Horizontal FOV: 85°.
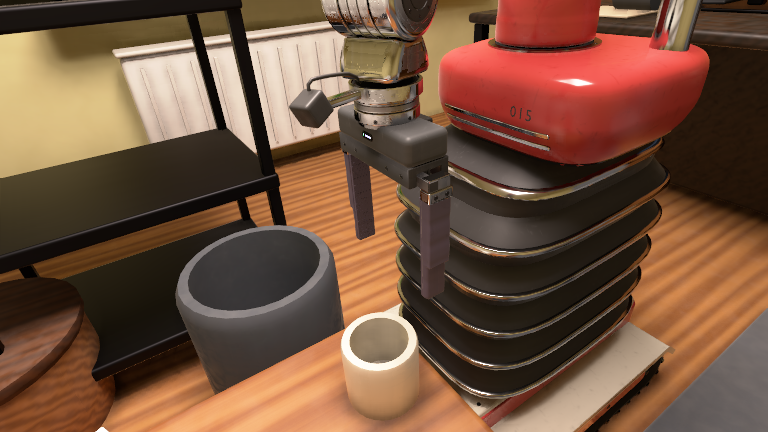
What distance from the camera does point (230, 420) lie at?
0.55m

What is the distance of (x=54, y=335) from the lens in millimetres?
929

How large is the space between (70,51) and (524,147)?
2.03 m

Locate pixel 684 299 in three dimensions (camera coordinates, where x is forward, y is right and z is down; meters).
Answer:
(1.318, 0.950, 0.264)

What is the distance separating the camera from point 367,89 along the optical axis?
0.36m

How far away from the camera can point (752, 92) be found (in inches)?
61.14

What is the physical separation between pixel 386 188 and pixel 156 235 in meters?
1.07

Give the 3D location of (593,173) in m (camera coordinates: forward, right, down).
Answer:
(0.642, 0.323, -0.065)

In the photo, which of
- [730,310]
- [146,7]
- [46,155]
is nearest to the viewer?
[146,7]

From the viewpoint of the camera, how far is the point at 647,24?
125.3 cm

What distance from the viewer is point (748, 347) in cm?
112.8

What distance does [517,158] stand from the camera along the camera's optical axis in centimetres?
65.2

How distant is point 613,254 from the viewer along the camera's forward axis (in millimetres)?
737

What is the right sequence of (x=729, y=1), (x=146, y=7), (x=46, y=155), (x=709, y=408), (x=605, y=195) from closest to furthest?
(x=605, y=195) → (x=146, y=7) → (x=709, y=408) → (x=729, y=1) → (x=46, y=155)

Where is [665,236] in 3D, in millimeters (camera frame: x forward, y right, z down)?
(1608, 1086, 79)

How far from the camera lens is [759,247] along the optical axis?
1.52 m

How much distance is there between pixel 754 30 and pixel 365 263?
1.31 m

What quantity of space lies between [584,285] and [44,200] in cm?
123.2

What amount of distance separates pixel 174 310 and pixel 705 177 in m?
2.10

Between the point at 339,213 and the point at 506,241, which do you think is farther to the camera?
the point at 339,213

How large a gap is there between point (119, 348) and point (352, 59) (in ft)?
3.52

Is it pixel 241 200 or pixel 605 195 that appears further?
pixel 241 200

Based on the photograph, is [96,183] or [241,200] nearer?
[96,183]
